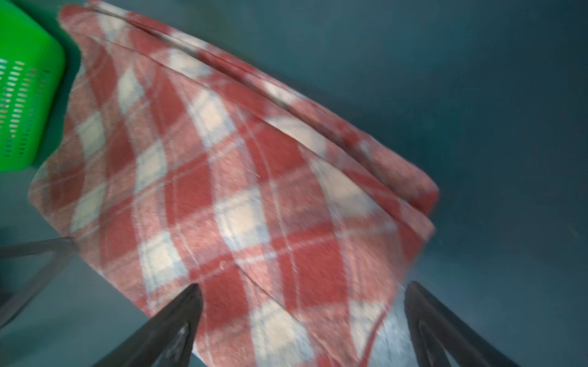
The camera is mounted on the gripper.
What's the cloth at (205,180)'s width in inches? 8.6
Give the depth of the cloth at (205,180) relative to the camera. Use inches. 7.1
